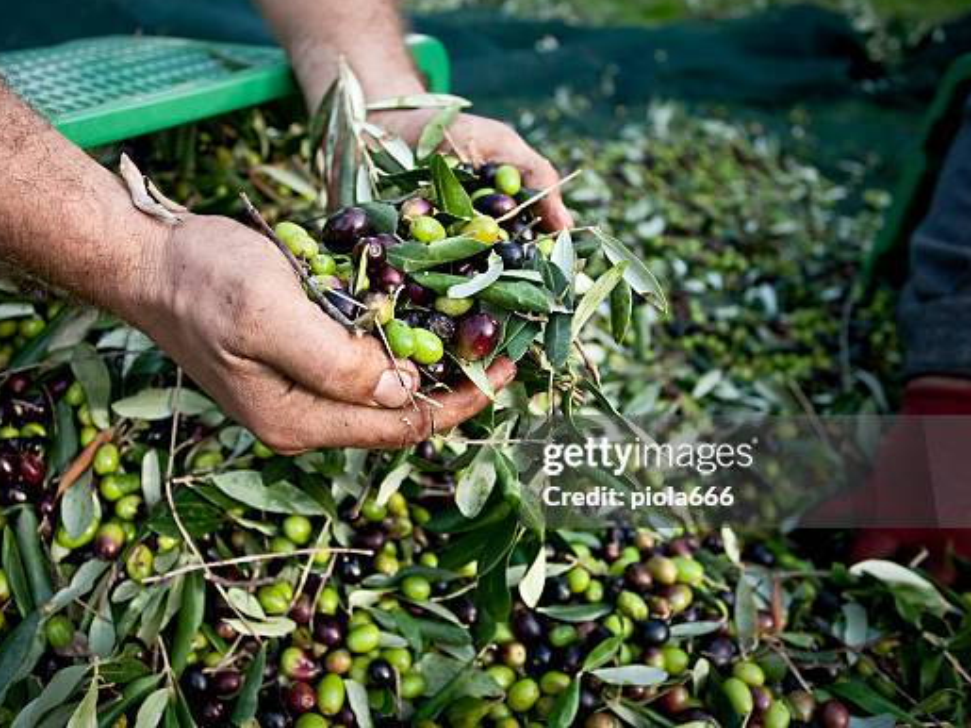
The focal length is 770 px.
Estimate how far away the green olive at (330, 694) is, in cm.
36.5
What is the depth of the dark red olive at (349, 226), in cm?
34.3
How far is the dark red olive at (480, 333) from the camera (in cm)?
31.7
